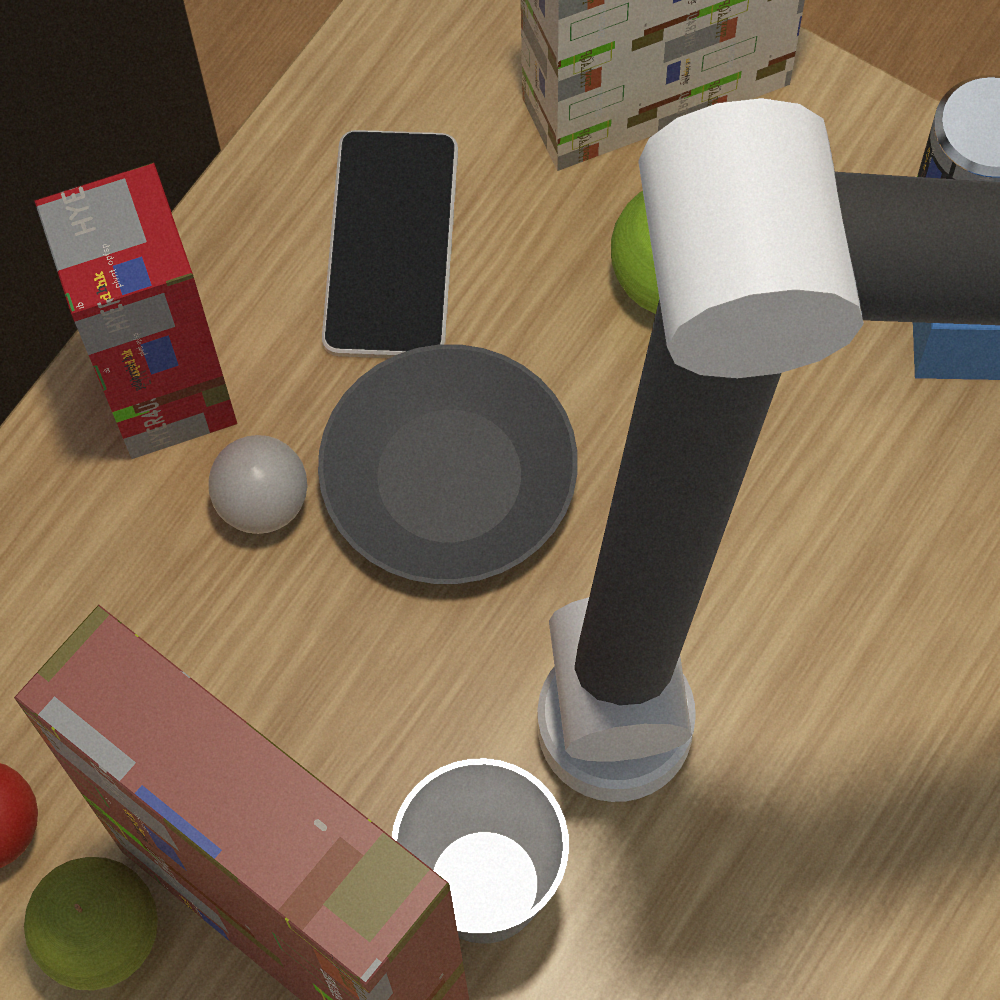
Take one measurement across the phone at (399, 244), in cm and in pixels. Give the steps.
Physical size ~ 7.4 cm
Edges: (330, 240), (451, 248)
Apparent size = sqrt((451 - 330)**2 + (248 - 240)**2) = 121 px
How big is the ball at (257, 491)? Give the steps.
Physical size ~ 5.6 cm
Edges: (257, 435), (257, 533)
Apparent size = 533 - 435 = 98 px
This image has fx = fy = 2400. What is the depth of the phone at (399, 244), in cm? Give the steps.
Distance from the camera = focal length * physical size / apparent size = 2400 * 7.4 / 121 = 146.8 cm
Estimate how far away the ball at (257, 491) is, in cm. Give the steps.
Distance from the camera = focal length * physical size / apparent size = 2400 * 5.6 / 98 = 137.1 cm
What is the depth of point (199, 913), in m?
1.303
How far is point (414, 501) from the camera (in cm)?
140.5
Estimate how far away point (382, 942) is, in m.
1.018
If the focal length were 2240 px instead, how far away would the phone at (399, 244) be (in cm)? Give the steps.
Distance from the camera = focal length * physical size / apparent size = 2240 * 7.4 / 121 = 137.0 cm
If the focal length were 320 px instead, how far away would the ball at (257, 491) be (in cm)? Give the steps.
Distance from the camera = focal length * physical size / apparent size = 320 * 5.6 / 98 = 18.3 cm
